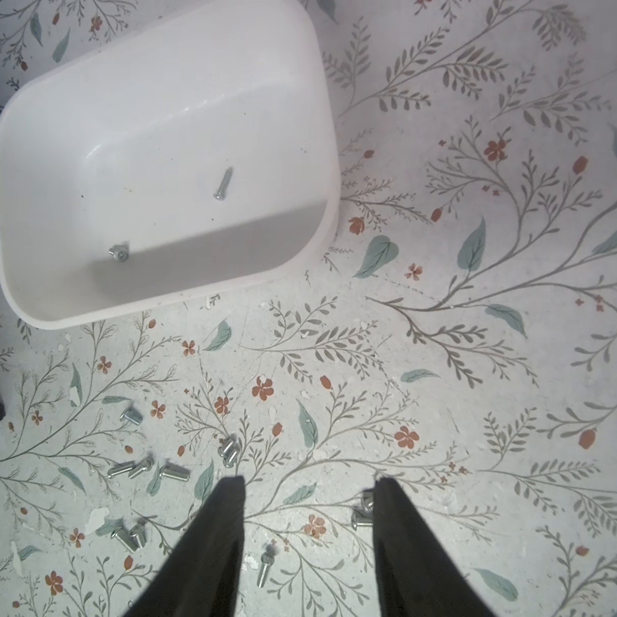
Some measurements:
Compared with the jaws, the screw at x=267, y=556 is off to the left.
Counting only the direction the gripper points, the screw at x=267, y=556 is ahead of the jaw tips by 3in.
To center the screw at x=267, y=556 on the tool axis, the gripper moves 1in left and 7in down.
